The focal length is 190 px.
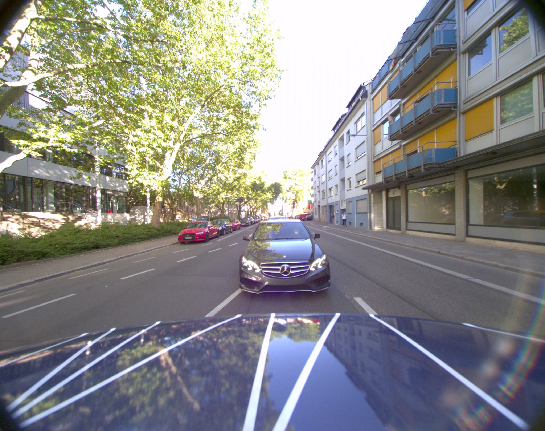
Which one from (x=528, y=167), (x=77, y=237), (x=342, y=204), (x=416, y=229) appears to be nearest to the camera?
(x=528, y=167)

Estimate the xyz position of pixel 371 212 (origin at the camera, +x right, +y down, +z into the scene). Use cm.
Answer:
(889, -44, 1744)

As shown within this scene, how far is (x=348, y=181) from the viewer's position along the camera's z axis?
23.1 metres

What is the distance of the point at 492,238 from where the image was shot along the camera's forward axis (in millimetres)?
7787

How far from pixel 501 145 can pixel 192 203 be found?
1949 inches

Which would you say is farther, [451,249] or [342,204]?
[342,204]

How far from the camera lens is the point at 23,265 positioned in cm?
669

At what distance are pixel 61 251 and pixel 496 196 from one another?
24306 mm

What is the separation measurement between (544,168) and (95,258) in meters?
17.2

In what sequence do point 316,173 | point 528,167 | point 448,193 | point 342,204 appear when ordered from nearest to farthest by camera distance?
1. point 528,167
2. point 448,193
3. point 342,204
4. point 316,173

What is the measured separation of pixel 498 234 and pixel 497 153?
126 inches

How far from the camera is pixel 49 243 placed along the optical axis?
8.20 meters

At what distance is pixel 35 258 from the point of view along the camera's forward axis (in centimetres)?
695

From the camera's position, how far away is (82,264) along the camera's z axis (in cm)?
730

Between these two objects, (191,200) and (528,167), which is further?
(191,200)

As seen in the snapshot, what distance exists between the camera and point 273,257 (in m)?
3.88

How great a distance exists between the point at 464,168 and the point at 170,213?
47320 millimetres

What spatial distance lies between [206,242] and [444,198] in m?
16.0

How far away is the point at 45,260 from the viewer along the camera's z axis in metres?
7.26

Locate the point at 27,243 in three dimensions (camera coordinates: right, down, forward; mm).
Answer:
(-9833, 1013, 7634)

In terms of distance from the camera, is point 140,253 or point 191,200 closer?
point 140,253

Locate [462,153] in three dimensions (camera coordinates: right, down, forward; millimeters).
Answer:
(8736, -2951, 8865)

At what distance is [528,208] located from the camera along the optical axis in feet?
41.7
